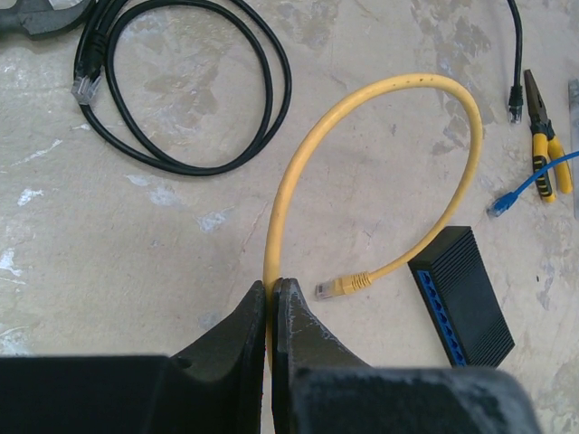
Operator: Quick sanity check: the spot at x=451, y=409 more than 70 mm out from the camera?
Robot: Nope
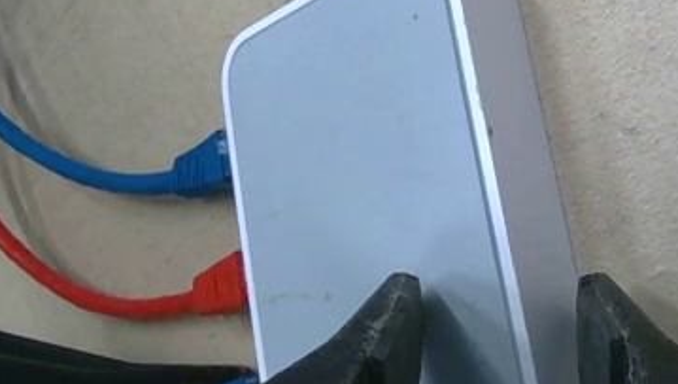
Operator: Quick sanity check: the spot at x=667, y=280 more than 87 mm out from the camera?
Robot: Yep
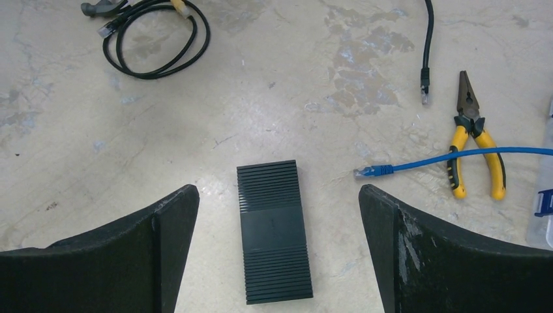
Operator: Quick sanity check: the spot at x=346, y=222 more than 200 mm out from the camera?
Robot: Yep
